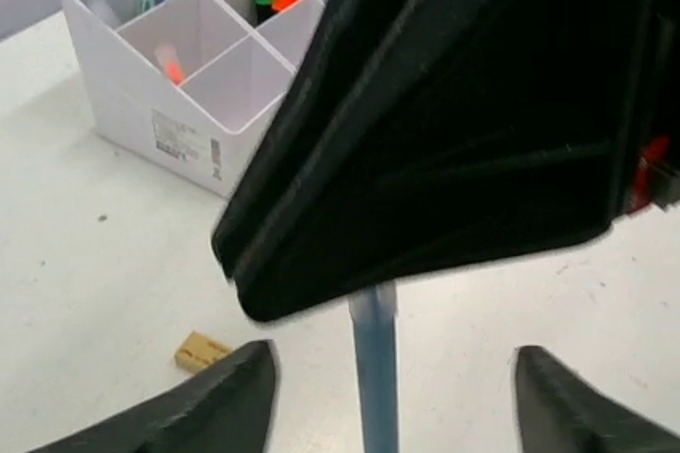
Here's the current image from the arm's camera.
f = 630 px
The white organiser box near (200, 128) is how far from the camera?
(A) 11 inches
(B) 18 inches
(B)
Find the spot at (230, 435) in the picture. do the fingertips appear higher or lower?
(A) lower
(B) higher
(B)
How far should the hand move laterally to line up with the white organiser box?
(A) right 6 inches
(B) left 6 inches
(B)
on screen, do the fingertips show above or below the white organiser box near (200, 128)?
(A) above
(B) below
(B)
